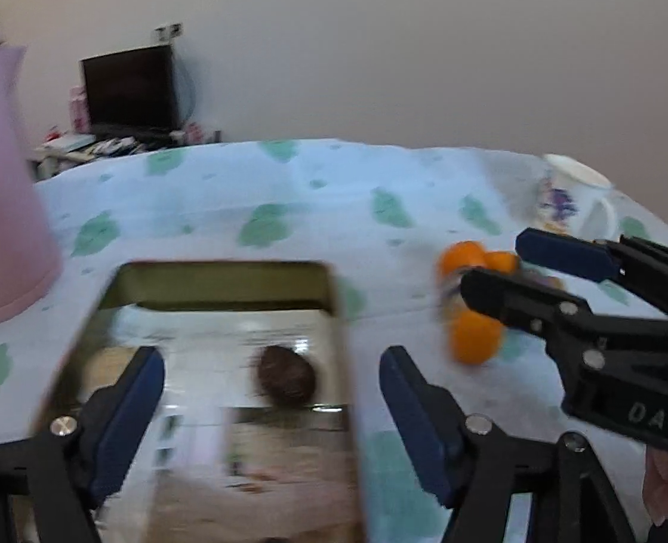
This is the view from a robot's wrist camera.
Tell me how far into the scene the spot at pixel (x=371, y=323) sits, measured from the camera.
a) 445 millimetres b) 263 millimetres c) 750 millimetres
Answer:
b
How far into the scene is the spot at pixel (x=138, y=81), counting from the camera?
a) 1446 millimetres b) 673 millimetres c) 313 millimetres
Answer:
a
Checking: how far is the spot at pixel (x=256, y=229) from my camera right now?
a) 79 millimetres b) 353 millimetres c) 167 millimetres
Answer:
b
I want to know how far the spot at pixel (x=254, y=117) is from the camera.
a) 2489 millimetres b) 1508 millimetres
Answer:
b
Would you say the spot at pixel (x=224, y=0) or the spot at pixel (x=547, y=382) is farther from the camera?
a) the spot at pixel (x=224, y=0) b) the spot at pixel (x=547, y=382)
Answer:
a
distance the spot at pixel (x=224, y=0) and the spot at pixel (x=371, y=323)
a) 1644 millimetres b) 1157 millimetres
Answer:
a
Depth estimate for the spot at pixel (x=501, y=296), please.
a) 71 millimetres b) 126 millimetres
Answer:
b
